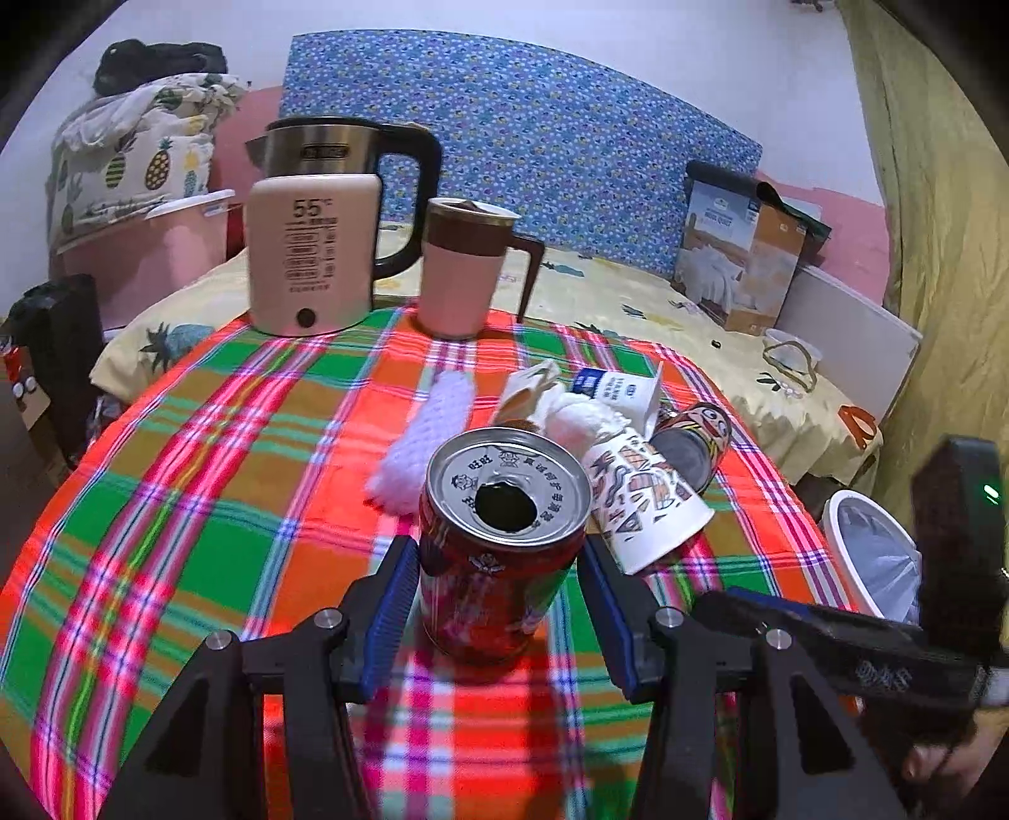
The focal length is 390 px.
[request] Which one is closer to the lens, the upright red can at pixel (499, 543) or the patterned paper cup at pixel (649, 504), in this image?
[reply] The upright red can.
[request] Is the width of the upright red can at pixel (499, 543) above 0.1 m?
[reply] No.
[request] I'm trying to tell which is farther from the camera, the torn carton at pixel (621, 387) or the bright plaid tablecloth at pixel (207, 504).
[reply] The torn carton.
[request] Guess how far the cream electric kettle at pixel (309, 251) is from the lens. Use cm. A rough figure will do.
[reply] About 29 cm.
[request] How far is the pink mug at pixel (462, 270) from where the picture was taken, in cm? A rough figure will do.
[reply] About 34 cm.
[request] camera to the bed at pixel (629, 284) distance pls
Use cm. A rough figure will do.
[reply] About 122 cm.
